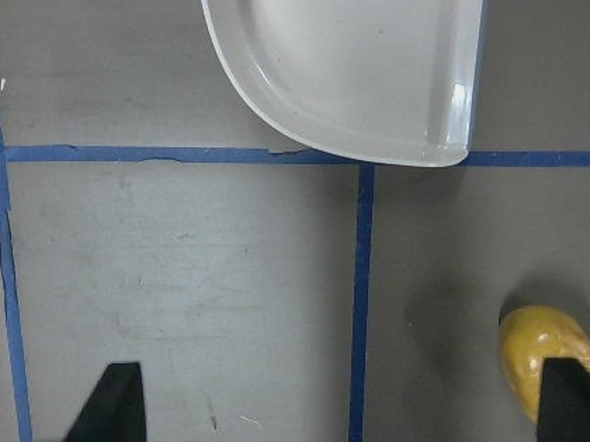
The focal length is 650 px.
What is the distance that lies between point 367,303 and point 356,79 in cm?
14.6

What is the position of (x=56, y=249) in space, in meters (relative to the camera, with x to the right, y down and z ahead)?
(-0.158, 0.019, 0.428)

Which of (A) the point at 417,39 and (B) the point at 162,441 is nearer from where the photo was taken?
(A) the point at 417,39

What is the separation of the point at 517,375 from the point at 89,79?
0.329m

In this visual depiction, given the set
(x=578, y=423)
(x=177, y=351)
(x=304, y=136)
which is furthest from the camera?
(x=177, y=351)

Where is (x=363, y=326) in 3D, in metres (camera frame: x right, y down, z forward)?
(0.046, 0.071, 0.434)

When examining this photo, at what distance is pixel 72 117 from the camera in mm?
416

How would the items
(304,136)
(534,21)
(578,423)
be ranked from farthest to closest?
1. (534,21)
2. (304,136)
3. (578,423)

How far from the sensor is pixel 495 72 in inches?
16.16

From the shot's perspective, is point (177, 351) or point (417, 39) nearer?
point (417, 39)

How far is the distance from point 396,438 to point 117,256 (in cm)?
22.7

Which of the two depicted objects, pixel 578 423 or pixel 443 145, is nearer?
pixel 578 423

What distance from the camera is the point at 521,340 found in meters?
0.405

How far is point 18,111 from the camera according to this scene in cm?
41.5

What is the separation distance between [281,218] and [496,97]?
0.156 metres

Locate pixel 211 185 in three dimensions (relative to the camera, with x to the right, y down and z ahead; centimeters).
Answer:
(-5.4, -2.3, 42.1)

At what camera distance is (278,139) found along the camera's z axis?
41.6 centimetres

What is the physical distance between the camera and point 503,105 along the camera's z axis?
0.413 metres

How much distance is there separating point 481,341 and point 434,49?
193 mm

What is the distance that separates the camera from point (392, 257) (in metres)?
0.428

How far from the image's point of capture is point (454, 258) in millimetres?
428

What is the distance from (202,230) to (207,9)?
5.51 inches

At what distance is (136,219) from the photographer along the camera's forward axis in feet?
1.394
